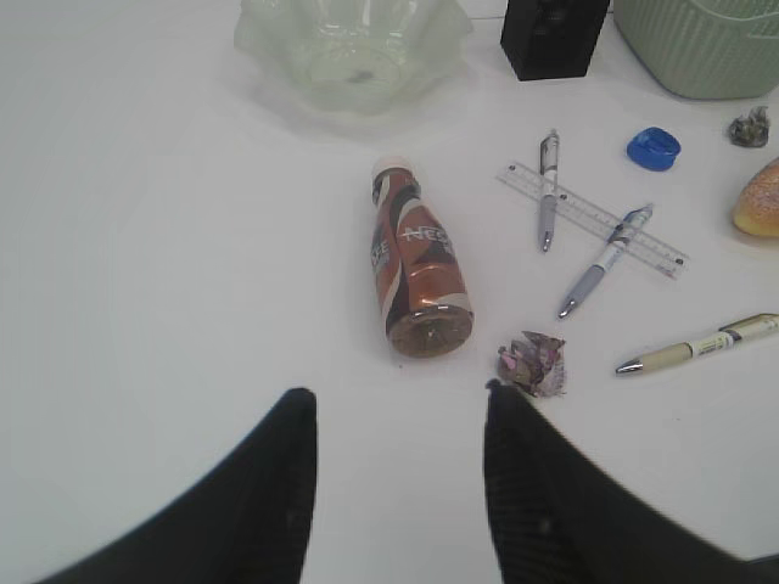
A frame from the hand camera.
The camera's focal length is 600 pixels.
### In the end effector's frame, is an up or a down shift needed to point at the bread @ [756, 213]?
down

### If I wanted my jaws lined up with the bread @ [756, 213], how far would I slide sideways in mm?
274 right

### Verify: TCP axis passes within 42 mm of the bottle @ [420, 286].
no

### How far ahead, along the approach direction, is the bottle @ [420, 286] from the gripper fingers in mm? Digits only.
237

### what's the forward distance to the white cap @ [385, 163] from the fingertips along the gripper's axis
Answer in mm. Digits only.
361

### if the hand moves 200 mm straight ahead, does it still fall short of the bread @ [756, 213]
yes

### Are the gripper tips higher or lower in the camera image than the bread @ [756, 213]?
lower

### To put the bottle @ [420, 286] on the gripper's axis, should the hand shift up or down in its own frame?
down

